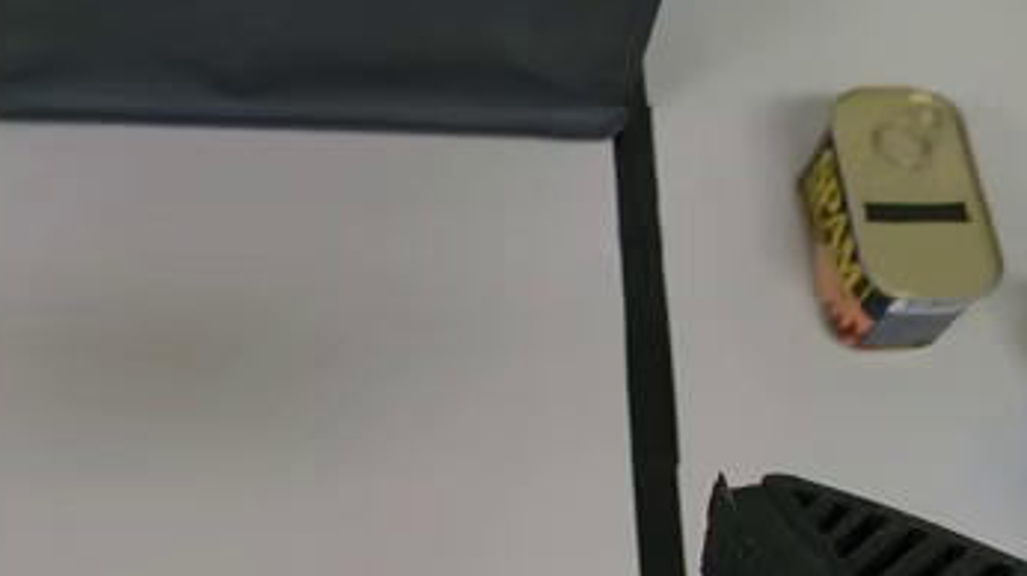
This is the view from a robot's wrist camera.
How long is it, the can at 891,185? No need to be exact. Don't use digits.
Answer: eleven centimetres
